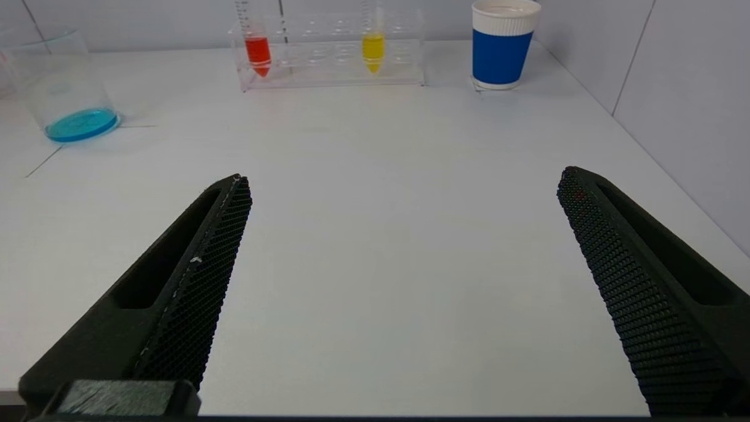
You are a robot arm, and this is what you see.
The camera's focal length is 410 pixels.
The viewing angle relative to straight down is 50°.
